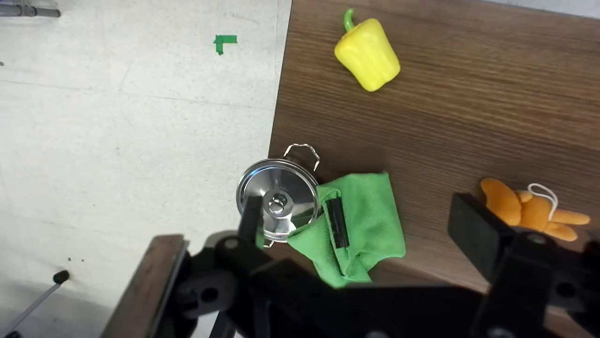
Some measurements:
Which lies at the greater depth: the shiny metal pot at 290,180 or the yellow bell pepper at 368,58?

shiny metal pot

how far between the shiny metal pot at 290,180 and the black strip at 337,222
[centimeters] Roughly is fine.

7

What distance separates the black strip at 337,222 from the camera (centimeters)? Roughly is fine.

36

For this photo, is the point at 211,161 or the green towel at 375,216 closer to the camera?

green towel at 375,216

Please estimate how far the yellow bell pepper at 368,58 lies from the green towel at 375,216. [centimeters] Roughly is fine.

16

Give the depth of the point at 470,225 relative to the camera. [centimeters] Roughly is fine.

14

